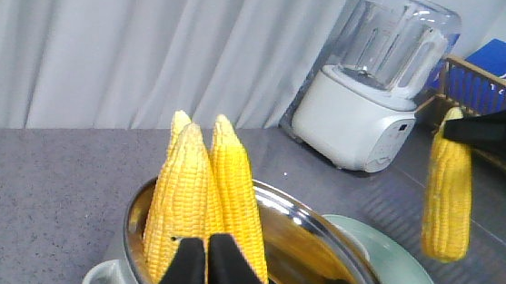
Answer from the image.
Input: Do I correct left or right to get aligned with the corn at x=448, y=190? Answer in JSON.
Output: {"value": "right"}
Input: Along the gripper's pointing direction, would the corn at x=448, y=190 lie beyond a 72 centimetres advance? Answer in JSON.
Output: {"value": false}
